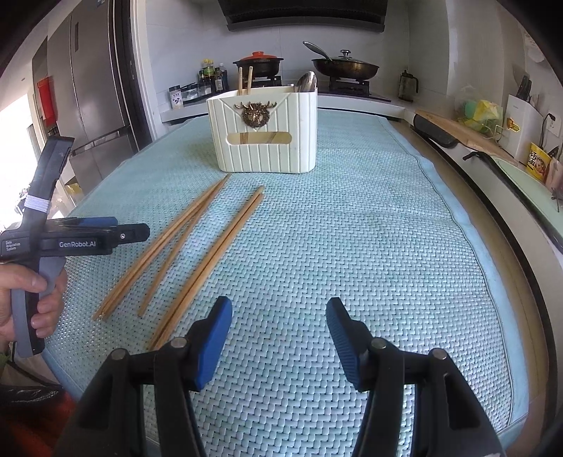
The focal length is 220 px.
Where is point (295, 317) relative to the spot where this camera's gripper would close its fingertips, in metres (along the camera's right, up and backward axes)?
(0.012, -0.020, -0.029)

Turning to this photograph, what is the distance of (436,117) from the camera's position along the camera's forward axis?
0.417 meters

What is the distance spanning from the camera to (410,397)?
0.101 meters

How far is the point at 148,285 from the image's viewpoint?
0.594ft

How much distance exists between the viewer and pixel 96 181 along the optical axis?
3.387ft

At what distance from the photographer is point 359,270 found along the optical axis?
18.6 centimetres

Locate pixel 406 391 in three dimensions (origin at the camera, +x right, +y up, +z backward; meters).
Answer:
(0.091, -0.104, -0.105)

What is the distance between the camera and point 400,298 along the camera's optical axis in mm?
160

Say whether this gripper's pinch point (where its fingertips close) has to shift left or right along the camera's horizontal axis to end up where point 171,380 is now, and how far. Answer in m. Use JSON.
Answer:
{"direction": "left", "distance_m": 0.036}

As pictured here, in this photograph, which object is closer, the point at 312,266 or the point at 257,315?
the point at 257,315

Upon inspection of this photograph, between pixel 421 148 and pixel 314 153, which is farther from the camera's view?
pixel 421 148

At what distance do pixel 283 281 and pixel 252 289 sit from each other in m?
0.027

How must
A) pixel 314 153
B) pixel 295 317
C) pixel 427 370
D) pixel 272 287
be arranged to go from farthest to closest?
pixel 314 153 → pixel 272 287 → pixel 295 317 → pixel 427 370

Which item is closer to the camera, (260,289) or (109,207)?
(260,289)

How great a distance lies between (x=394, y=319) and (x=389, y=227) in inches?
4.36

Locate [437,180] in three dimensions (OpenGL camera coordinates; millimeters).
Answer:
(293, 116, -305)

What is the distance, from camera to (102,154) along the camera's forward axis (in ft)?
2.843

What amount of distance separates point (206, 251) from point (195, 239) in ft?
0.072

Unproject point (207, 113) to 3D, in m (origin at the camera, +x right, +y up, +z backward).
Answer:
(-0.288, 0.534, -0.736)

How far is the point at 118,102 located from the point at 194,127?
54.2cm

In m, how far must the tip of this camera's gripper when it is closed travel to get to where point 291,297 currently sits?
0.044

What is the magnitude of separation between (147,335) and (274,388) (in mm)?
111

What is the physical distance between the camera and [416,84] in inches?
29.17

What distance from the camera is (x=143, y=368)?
60mm

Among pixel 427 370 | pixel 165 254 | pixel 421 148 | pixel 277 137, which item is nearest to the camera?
pixel 427 370

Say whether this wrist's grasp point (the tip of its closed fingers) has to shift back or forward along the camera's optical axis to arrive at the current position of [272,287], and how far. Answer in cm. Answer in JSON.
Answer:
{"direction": "forward", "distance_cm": 5.1}

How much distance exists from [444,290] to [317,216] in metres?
0.161
